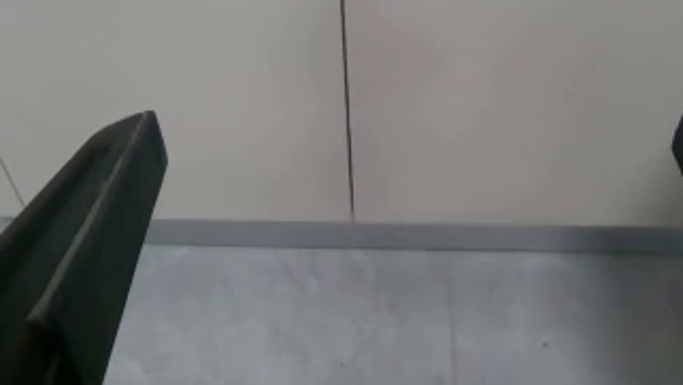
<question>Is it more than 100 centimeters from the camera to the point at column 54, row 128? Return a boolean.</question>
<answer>false</answer>
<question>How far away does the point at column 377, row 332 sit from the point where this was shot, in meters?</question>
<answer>approximately 0.898 meters</answer>
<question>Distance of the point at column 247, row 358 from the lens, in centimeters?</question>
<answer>approximately 88.5 centimeters</answer>
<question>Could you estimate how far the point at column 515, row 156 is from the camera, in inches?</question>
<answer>approximately 30.5 inches</answer>
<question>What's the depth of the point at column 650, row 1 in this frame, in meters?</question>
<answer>approximately 0.623 meters</answer>
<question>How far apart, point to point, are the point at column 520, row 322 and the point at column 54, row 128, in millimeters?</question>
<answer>approximately 609 millimeters</answer>
